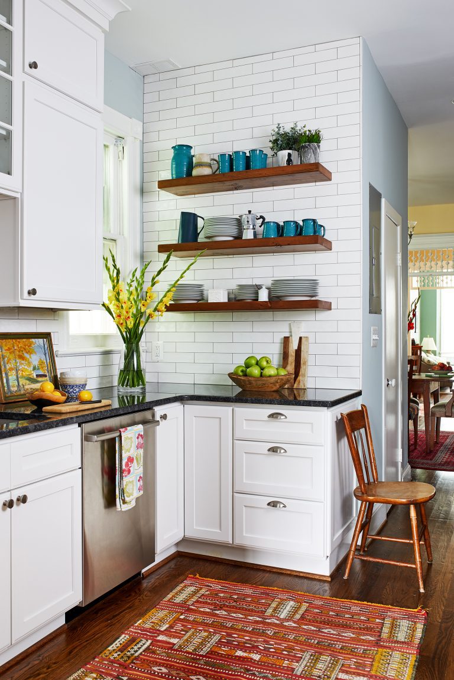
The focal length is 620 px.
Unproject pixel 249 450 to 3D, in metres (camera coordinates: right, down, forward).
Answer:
(0.12, 0.57, 3.25)

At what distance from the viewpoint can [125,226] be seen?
13.3ft

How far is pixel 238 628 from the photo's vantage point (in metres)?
2.57

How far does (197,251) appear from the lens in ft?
12.7

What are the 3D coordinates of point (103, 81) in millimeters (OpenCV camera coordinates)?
(-671, -1411, 3393)

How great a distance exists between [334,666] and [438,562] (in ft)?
4.31

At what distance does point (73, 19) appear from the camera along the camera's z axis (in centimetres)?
292

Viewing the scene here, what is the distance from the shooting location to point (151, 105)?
13.8ft

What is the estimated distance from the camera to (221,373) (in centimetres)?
402

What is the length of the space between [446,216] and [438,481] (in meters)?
5.28

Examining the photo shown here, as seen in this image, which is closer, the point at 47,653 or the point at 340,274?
the point at 47,653

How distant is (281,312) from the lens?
383 cm

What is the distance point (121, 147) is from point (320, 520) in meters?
2.62

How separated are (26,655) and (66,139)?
7.21 feet

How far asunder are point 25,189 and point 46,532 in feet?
4.60

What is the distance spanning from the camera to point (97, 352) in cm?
371

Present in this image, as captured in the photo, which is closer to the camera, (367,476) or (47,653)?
(47,653)

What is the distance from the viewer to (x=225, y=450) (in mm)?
3311

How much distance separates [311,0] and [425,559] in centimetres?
304

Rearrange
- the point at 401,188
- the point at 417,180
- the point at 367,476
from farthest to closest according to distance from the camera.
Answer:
the point at 417,180 → the point at 401,188 → the point at 367,476

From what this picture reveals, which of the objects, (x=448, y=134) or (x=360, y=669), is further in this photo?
(x=448, y=134)

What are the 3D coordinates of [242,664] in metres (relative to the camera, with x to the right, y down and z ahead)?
(0.06, 1.21, 2.31)

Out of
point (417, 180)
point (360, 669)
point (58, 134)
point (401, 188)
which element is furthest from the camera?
point (417, 180)
